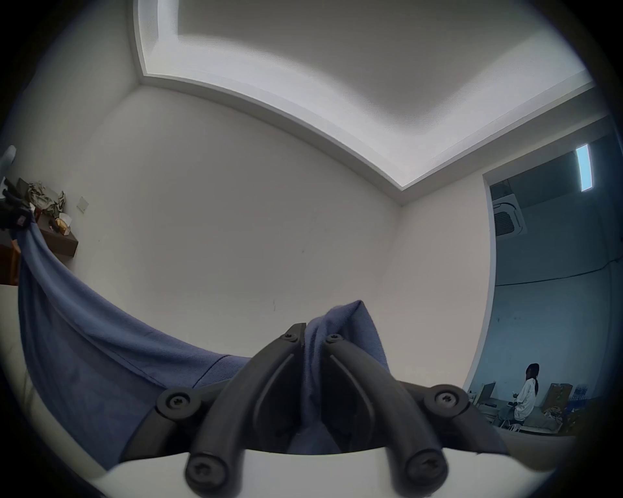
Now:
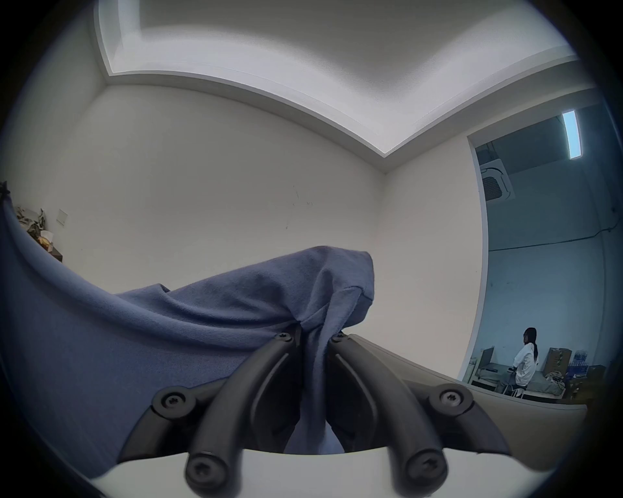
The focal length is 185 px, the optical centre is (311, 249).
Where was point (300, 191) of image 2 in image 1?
[318, 217]
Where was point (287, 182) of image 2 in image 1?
[307, 207]
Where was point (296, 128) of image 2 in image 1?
[320, 155]
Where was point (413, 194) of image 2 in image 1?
[426, 229]
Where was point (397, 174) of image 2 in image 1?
[413, 208]
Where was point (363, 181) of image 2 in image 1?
[379, 212]
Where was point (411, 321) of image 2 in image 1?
[412, 353]
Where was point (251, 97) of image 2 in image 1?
[280, 120]
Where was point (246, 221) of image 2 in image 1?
[264, 241]
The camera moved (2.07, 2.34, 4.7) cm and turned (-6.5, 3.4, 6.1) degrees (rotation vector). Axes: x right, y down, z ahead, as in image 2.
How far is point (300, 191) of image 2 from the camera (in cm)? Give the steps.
In image 1: (318, 217)
Lens distortion: small
Without the rotation = (318, 217) rotated by (6.5, -3.4, -6.1) degrees = (302, 195)
Disparity in y = 195 - 191 = 4 px, too small to triangulate
Estimated depth ~ 120.0 cm
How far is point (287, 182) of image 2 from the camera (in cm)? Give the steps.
In image 1: (307, 207)
Lens distortion: small
Without the rotation = (307, 207) rotated by (6.5, -3.4, -6.1) degrees = (290, 185)
Disparity in x = 290 - 287 = 3 px, too small to triangulate
Estimated depth ~ 117.3 cm
